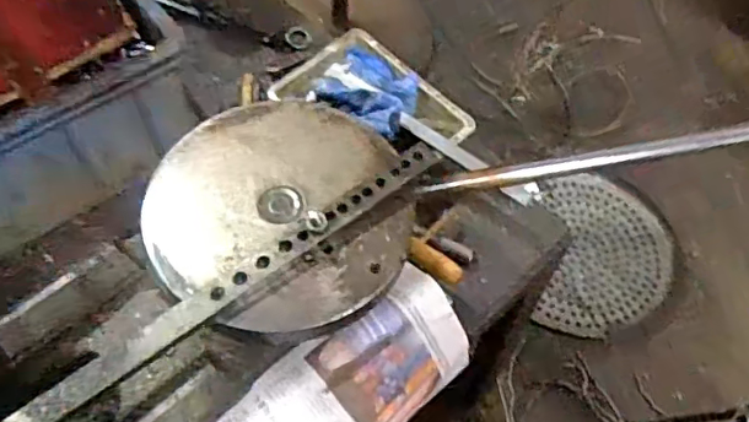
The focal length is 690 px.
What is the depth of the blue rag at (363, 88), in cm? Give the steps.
Edges: (328, 68), (415, 112)
Physical span ~ 9.3 cm
Span in the image = sqrt((415 - 328)**2 + (112 - 68)**2) = 97 px
Distance = focal length * physical span / span in the image = 690 * 9.3 / 97 = 66.2 cm
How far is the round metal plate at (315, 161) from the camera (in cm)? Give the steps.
Edges: (140, 215), (414, 215)
Physical span ~ 19.7 cm
Span in the image = 414 - 140 = 274 px
Distance = focal length * physical span / span in the image = 690 * 19.7 / 274 = 49.6 cm
